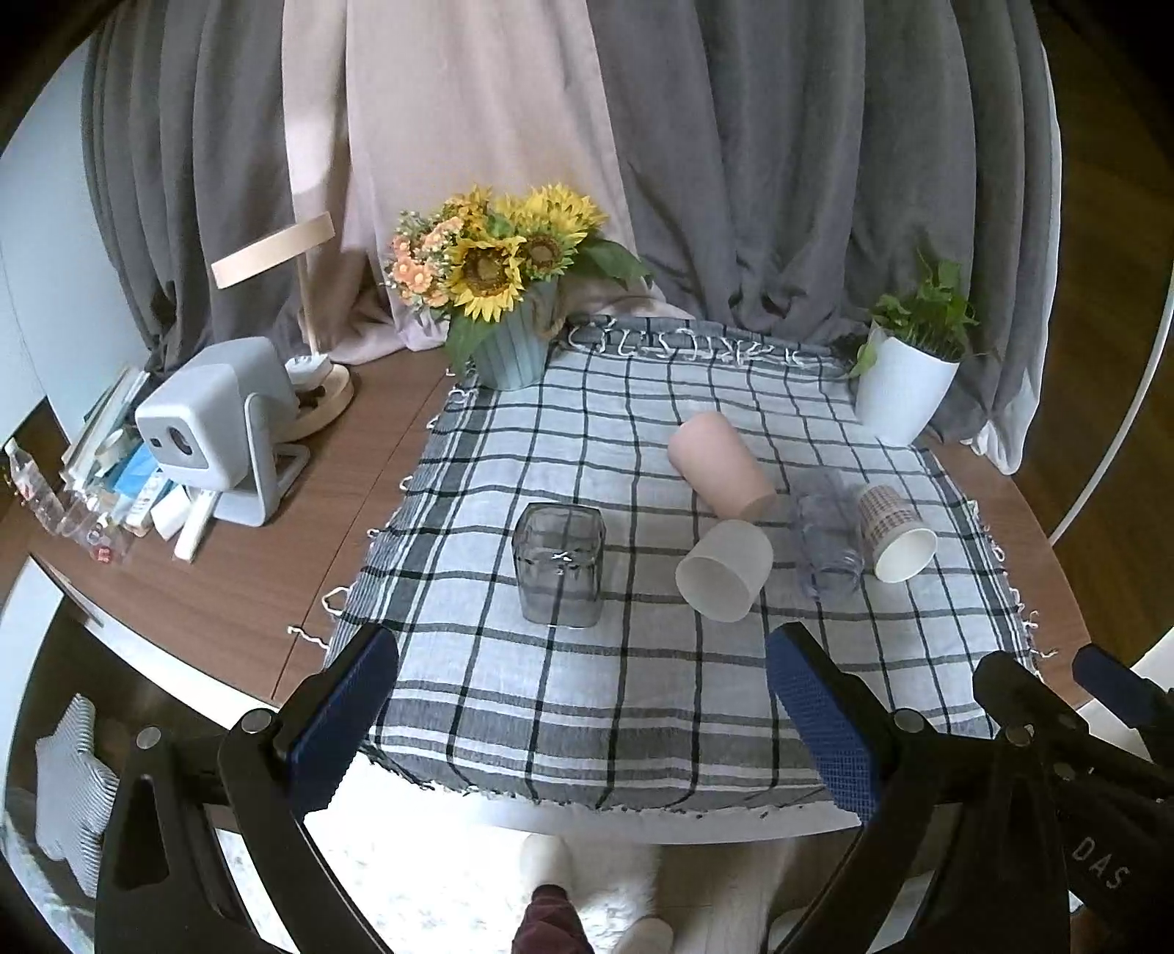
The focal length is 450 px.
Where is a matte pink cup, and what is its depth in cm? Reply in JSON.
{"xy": [706, 452], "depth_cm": 41.2}
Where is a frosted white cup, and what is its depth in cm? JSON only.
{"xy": [723, 571], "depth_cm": 31.7}
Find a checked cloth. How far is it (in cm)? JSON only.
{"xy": [650, 707], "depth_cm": 30.1}
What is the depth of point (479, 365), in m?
0.576
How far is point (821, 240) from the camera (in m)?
0.462
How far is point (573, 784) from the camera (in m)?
0.264
